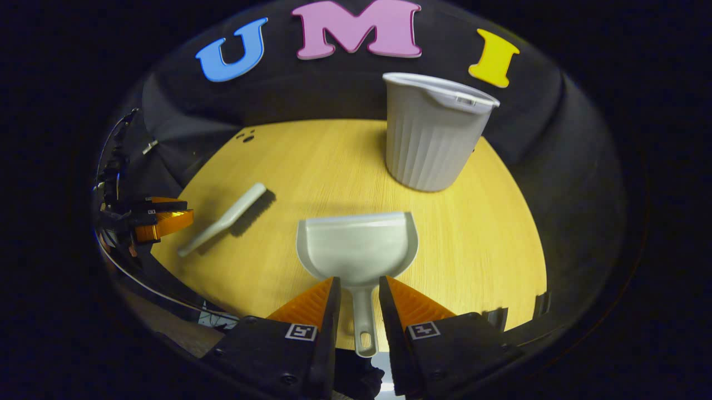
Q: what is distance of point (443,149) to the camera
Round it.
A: It's about 25 cm away.
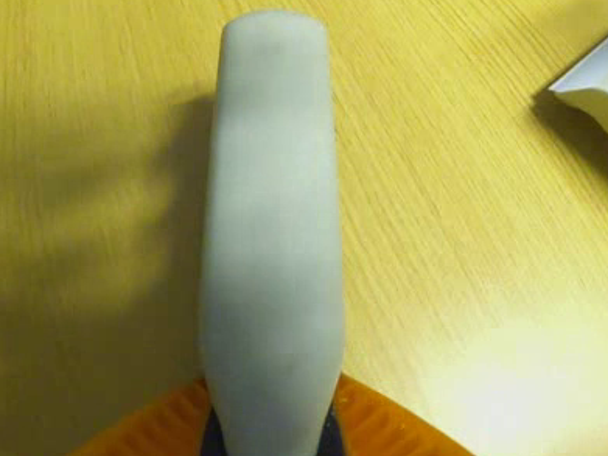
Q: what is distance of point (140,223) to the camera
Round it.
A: It's about 18 cm away.
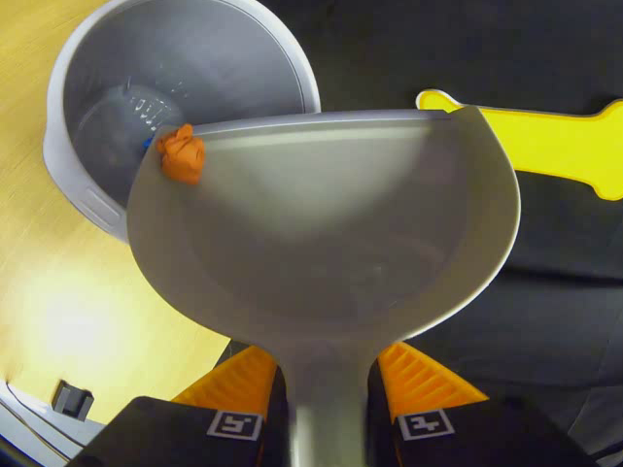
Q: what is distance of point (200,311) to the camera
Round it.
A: It's about 13 cm away.
